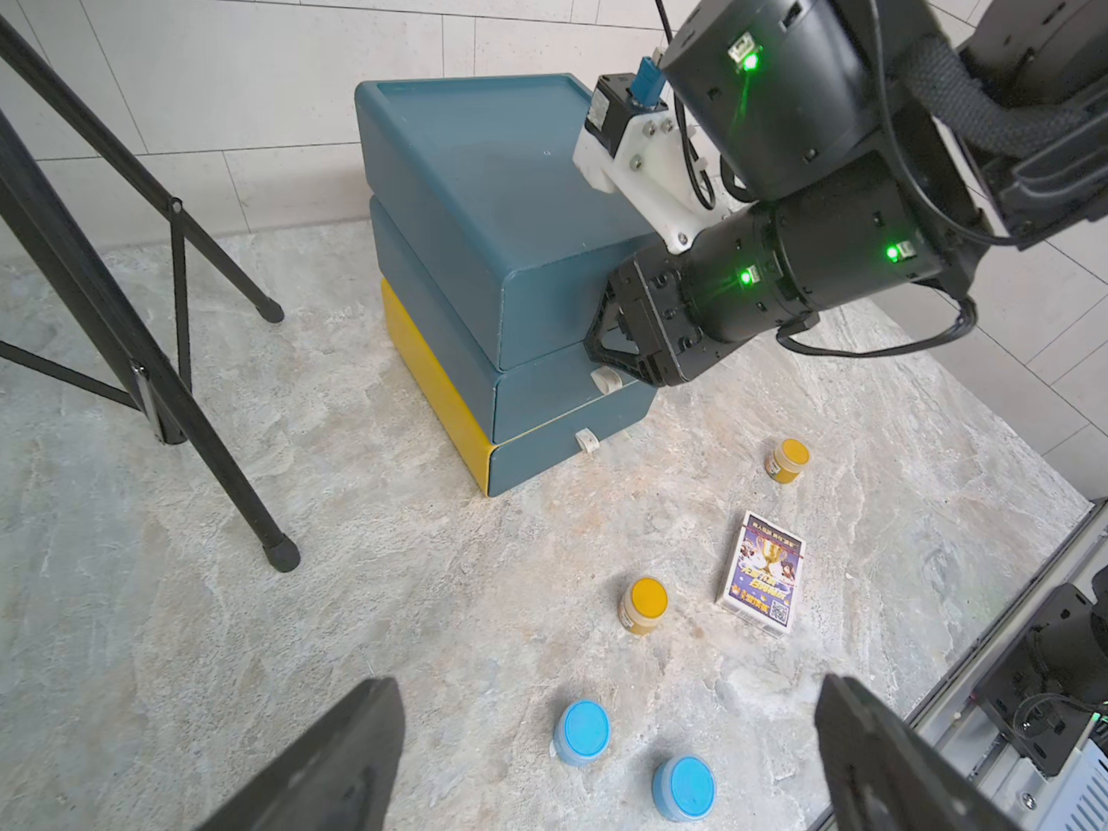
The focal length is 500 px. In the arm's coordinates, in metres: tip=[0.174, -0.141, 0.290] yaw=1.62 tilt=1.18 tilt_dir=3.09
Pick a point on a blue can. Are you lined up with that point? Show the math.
Blue can: at (685, 787)
Where the gripper would land if lowered vertically: (504, 806)
Gap right in the picture: about 0.110 m
Gap up in the picture: about 0.009 m
Picture right, in the arm's axes = (cos(yaw), sin(yaw)) = (cos(1.62), sin(1.62)) = (-0.049, 0.999)
Picture up, in the arm's axes = (-sin(yaw), cos(yaw)) = (-0.999, -0.049)
Move = gap right * picture right + gap up * picture up = 0.110 * (-0.049, 0.999) + 0.009 * (-0.999, -0.049) = (-0.014, 0.109) m
Target = tip + move = (0.174, -0.141) + (-0.014, 0.109) = (0.160, -0.032) m
Length of the move = sqrt((-0.014)^2 + 0.109^2) = 0.110 m
Lined up (within 0.02 m)? 0.110 >= 0.02, so no
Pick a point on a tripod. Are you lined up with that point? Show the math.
Tripod: at (117, 323)
Where the gripper would land if lowered vertically: (504, 806)
Gap right in the picture: about -0.220 m
Gap up in the picture: about 0.165 m
Picture right, in the arm's axes = (cos(yaw), sin(yaw)) = (cos(1.62), sin(1.62)) = (-0.049, 0.999)
Picture up, in the arm's axes = (-sin(yaw), cos(yaw)) = (-0.999, -0.049)
Move = gap right * picture right + gap up * picture up = -0.220 * (-0.049, 0.999) + 0.165 * (-0.999, -0.049) = (-0.154, -0.228) m
Target = tip + move = (0.174, -0.141) + (-0.154, -0.228) = (0.020, -0.369) m
Length of the move = sqrt((-0.154)^2 + (-0.228)^2) = 0.275 m
Lined up (within 0.02 m)? 0.275 >= 0.02, so no
